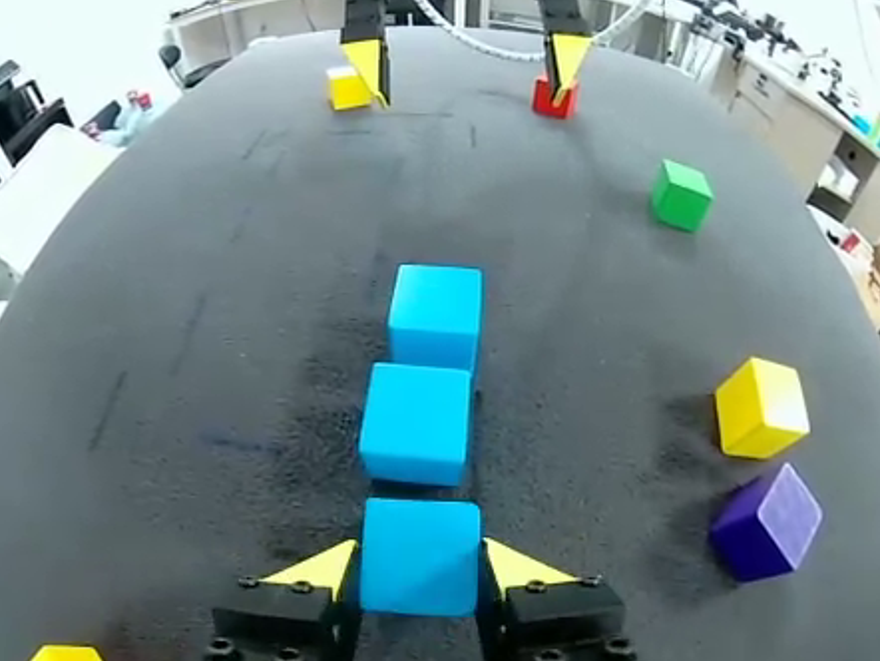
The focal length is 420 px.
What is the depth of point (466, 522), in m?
0.102
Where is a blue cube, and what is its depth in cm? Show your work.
Location: (435, 307)
Endpoints: (391, 311), (480, 321)
Span in pixels = sqrt((480 - 391)^2 + (321 - 311)^2) = 90 px
True span: about 3.0 cm
Depth = focal length * true span / span in pixels = 420 * 3.0 / 90 = 14.0 cm
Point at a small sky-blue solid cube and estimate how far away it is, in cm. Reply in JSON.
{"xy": [419, 566], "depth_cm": 9.6}
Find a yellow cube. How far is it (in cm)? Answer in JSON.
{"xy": [763, 417], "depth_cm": 11.7}
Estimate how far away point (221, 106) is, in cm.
32.0
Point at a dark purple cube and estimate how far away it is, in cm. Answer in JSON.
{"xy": [763, 532], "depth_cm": 9.8}
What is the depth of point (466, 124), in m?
0.265
